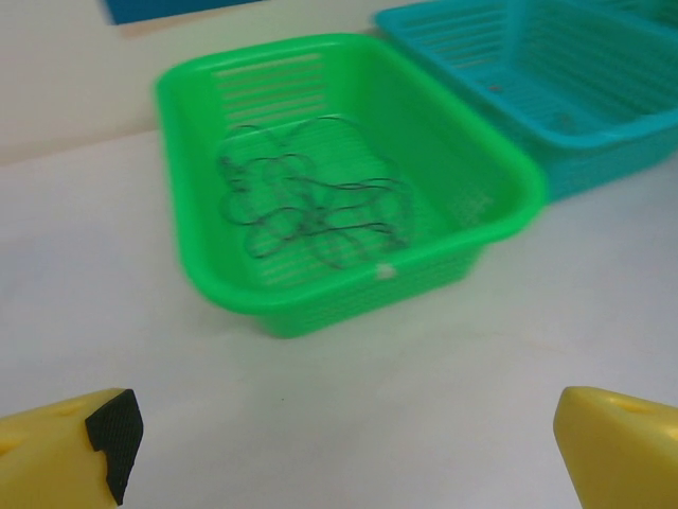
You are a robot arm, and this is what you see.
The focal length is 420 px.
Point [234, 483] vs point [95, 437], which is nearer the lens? Point [95, 437]
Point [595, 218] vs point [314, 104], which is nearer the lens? Point [595, 218]
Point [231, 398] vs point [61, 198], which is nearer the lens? Point [231, 398]
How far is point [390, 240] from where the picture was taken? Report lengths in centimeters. ~39 cm
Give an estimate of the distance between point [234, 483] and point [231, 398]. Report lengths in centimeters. ~6 cm
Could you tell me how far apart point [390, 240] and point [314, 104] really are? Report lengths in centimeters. ~24 cm
